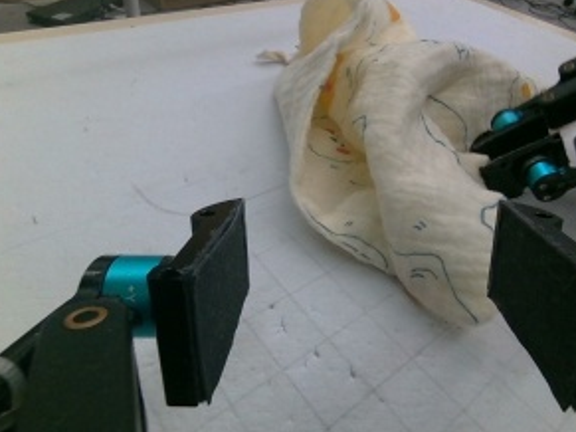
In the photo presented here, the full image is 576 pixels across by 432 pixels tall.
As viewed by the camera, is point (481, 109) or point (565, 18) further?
point (565, 18)

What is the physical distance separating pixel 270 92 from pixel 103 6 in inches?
83.36

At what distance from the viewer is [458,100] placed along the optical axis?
0.223 m

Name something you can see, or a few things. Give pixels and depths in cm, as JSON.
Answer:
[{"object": "cloth", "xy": [384, 139], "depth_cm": 17.9}]

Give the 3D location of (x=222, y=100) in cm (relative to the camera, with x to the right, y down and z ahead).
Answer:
(-4.1, -7.5, 28.0)

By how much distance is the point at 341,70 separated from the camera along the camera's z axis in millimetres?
225

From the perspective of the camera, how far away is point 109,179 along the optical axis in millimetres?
216

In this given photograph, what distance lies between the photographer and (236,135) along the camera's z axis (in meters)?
0.251

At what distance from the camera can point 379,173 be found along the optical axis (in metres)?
0.174

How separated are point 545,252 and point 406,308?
0.315ft

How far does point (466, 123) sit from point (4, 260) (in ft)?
0.731

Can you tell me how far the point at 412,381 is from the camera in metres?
0.146

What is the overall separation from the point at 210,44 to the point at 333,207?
21.2 cm

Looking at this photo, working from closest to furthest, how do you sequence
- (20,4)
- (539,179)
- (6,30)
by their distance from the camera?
(539,179), (6,30), (20,4)

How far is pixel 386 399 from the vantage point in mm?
141

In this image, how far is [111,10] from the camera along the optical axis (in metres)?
2.023

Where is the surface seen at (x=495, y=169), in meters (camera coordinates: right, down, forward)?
(0.102, -0.023, 0.201)

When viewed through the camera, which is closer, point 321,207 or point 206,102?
point 321,207
